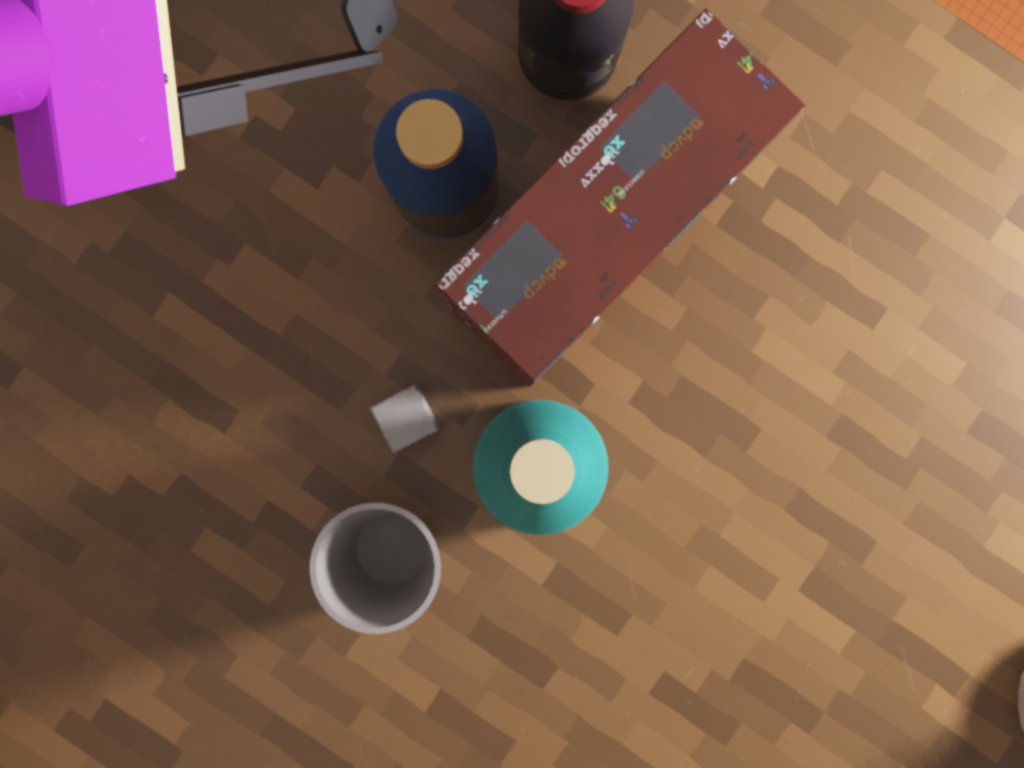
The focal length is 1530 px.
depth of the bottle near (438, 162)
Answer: 70.3 cm
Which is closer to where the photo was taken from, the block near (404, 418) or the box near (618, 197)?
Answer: the box
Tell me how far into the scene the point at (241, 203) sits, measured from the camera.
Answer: 87.7 cm
